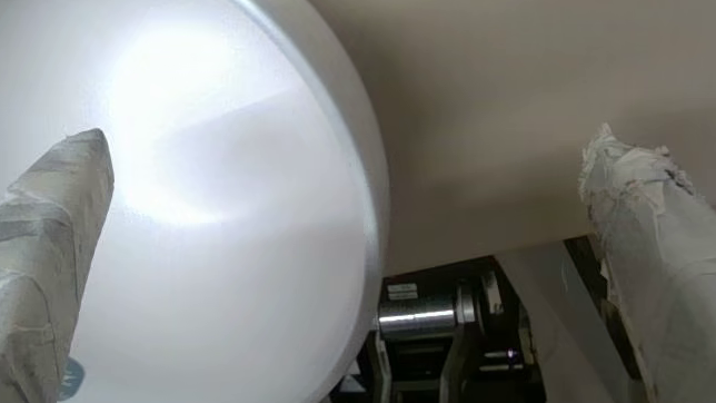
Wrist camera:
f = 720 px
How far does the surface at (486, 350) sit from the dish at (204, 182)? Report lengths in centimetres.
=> 102.3cm.
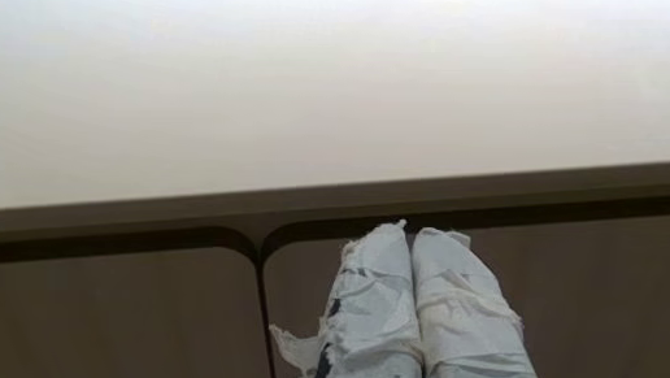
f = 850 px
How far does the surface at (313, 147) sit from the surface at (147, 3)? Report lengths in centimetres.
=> 19.3cm.
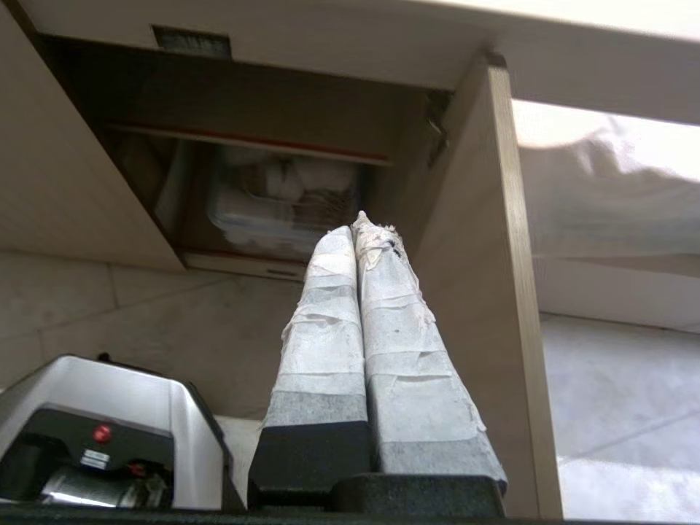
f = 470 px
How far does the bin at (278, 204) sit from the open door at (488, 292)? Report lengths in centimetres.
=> 67.7cm.
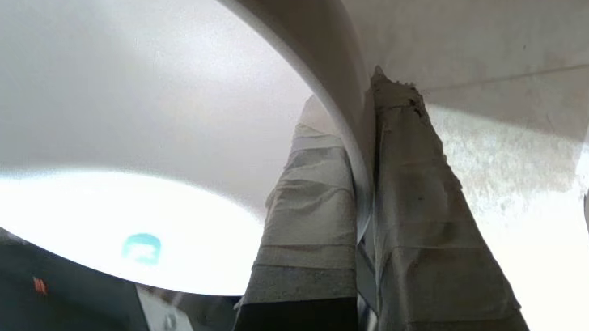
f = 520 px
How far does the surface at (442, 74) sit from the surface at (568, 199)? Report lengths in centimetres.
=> 24.8cm.
